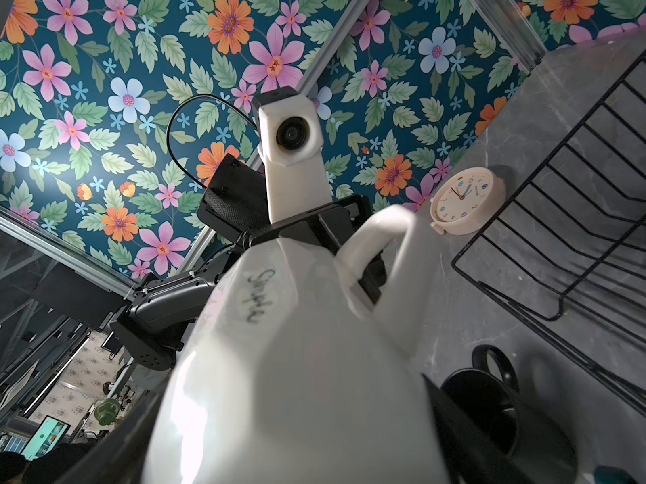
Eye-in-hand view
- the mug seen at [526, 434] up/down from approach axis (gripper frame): 0.16 m down
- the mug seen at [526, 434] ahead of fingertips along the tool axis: 0.07 m
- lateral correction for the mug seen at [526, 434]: right
